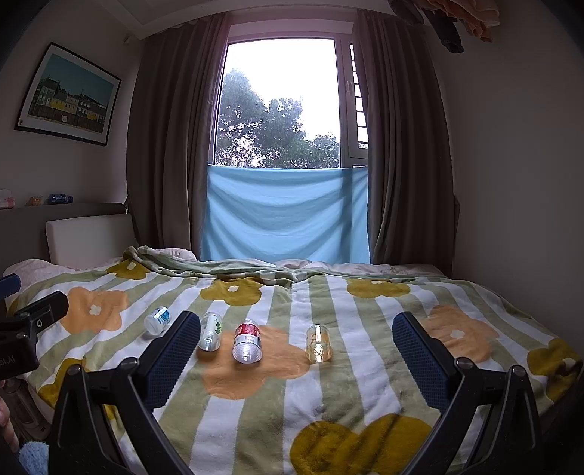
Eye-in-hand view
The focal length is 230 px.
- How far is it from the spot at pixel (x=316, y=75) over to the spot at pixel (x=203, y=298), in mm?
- 1578 millimetres
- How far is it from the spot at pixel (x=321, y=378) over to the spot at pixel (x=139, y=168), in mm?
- 1526 millimetres
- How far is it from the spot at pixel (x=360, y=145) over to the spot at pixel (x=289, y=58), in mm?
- 862 millimetres
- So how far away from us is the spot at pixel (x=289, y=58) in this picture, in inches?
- 52.2 inches
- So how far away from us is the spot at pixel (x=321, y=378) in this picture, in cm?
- 39.7 centimetres
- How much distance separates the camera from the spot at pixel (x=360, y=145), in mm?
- 1397 millimetres
